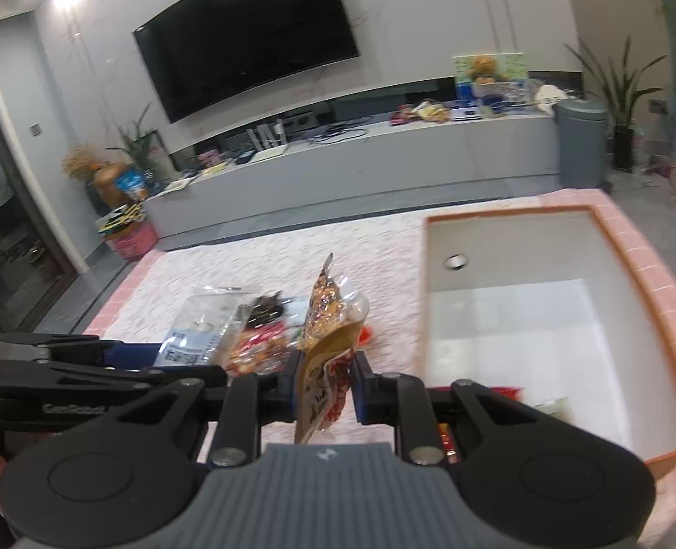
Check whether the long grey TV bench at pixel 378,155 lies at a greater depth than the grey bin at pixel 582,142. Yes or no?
yes

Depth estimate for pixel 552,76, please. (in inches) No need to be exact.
48 in

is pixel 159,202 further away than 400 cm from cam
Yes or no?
no

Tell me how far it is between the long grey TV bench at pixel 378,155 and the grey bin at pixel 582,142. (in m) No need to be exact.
0.92 m

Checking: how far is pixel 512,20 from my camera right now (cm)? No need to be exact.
110 cm

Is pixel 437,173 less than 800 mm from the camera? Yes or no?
no

